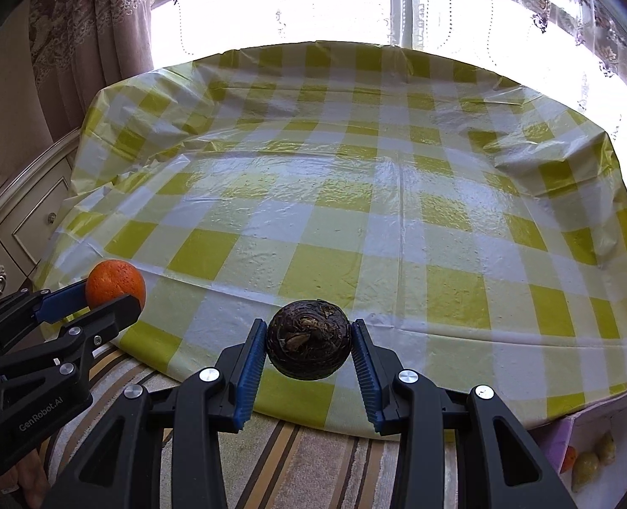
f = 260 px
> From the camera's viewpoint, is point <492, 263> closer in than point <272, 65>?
yes
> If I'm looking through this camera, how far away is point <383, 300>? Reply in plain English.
In camera coordinates, point <383, 300> has a depth of 185 millimeters.
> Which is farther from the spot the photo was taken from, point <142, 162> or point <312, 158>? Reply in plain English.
Out of point <142, 162> and point <312, 158>, the one further from the camera is point <142, 162>.
